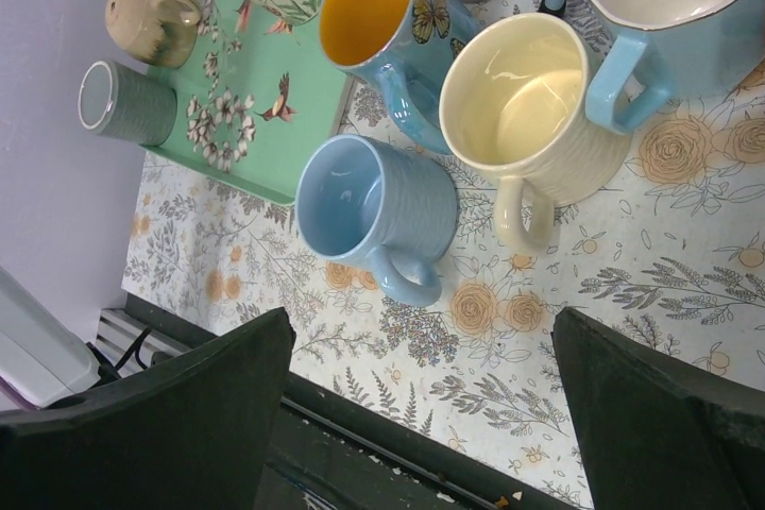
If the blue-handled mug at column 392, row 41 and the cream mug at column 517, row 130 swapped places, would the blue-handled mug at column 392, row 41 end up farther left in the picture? no
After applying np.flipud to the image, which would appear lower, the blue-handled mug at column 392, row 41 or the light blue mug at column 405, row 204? the blue-handled mug
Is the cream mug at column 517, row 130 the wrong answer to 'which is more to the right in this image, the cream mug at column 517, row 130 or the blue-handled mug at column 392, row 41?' no
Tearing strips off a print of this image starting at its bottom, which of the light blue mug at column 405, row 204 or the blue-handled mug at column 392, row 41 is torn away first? the light blue mug
